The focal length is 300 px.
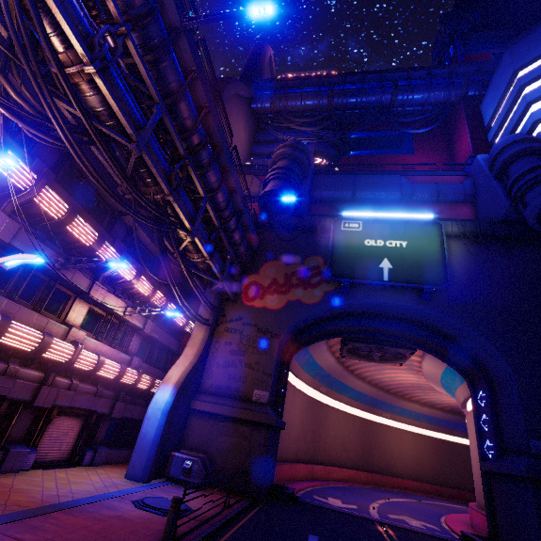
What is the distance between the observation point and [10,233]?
10.1 m

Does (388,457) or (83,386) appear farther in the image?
(388,457)

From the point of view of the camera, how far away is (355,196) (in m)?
27.2

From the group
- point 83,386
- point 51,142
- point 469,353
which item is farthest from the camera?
point 469,353

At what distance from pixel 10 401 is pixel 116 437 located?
7.92m

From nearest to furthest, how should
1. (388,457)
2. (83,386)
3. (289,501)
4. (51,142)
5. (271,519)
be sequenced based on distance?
1. (51,142)
2. (271,519)
3. (83,386)
4. (289,501)
5. (388,457)

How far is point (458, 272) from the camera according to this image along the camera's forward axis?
2035 cm

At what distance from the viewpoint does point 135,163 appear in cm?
1126

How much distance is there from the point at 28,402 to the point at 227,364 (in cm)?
1050

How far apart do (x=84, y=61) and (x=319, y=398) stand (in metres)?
36.4

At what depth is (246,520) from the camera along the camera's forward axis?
12.1m

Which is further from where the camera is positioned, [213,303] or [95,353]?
[213,303]

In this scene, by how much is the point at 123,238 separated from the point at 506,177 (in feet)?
84.0

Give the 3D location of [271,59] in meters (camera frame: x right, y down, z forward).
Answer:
(0.09, -35.31, 50.46)

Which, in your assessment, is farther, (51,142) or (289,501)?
(289,501)

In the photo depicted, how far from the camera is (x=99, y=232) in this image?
44.1 feet

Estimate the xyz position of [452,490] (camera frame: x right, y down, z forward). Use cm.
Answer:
(2645, 3213, 4460)

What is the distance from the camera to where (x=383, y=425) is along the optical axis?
4424 centimetres

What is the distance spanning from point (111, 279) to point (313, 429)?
27.5 m

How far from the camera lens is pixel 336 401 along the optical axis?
38.9 m

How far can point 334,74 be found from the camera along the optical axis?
41.3m

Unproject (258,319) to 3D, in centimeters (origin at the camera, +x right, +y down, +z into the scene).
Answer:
(-87, 337, 2081)

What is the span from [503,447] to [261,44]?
187 feet
